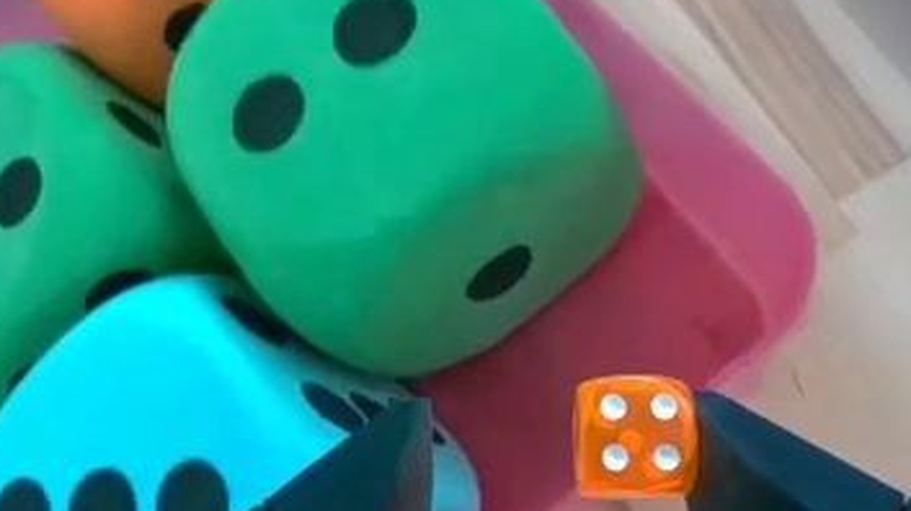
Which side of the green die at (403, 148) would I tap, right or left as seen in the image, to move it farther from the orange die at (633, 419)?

right

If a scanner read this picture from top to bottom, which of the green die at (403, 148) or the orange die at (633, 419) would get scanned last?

the orange die

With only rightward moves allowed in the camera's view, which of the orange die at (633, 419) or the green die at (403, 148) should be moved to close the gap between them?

the green die

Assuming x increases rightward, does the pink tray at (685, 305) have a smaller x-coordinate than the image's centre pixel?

no

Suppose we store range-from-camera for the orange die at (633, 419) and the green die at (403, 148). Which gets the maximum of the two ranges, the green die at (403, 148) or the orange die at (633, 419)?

the green die

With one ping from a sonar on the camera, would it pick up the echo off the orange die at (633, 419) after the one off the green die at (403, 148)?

no

